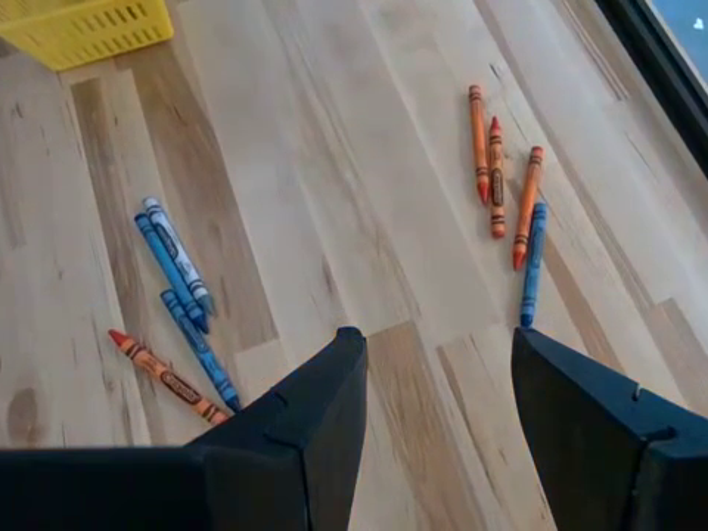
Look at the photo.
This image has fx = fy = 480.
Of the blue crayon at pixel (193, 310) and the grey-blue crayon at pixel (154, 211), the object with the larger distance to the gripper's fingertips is the grey-blue crayon.
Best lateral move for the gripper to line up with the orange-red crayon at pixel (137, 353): left.
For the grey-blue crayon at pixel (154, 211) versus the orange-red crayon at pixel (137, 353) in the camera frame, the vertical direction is up.
